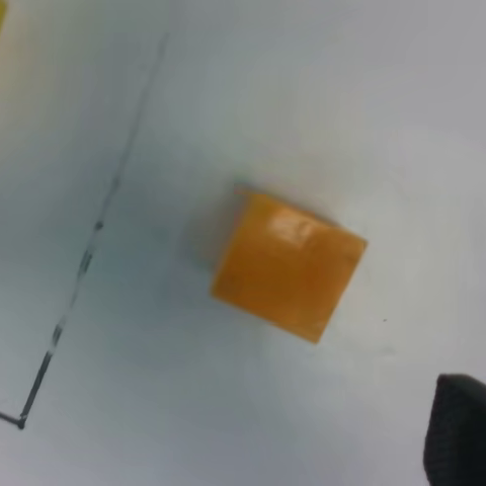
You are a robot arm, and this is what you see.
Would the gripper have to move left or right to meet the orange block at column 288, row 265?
right
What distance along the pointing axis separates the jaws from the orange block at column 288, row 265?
3.2 inches
